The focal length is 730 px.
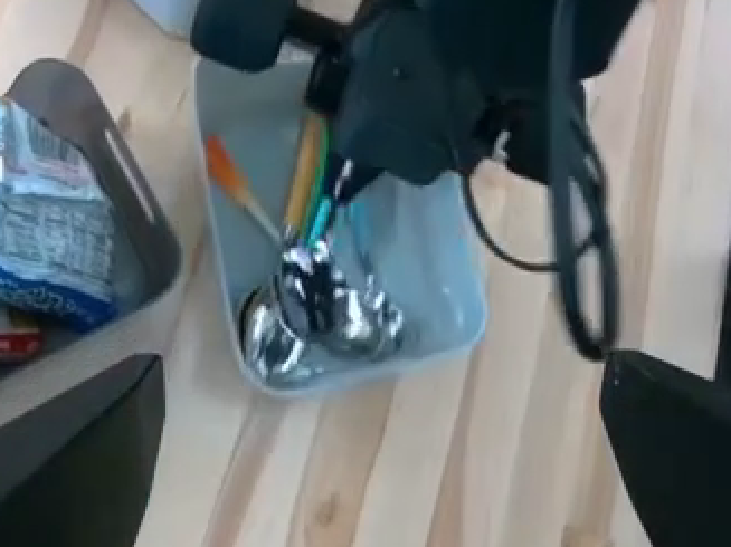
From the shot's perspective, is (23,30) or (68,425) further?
(23,30)

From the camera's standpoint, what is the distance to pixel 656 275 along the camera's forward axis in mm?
542

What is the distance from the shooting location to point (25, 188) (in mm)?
319

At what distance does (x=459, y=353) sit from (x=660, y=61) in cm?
30.2

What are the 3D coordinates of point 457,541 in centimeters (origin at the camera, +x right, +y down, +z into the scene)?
(5.6, 16.6, 45.6)

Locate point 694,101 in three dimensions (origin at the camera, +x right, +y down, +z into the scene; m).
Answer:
(0.261, -0.138, 0.590)

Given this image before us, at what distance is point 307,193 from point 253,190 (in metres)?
0.08

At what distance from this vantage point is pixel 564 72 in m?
0.22

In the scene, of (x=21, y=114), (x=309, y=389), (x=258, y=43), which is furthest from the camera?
(x=309, y=389)

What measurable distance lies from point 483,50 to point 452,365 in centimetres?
27.6

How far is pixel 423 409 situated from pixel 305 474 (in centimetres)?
8.6

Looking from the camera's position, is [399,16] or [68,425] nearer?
[68,425]

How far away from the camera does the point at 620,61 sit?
574 millimetres

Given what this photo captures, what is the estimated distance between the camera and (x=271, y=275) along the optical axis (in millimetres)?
445

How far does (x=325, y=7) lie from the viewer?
50.2 centimetres

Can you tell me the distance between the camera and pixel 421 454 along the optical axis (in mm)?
460

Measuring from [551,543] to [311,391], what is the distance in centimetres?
18.7

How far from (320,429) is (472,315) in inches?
4.63

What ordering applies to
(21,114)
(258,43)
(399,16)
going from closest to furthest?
1. (399,16)
2. (258,43)
3. (21,114)

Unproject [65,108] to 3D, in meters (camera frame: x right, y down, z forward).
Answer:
(-0.163, -0.090, 0.381)

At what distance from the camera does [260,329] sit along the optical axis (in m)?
0.41

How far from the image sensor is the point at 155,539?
40.2cm

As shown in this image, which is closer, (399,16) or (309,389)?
(399,16)
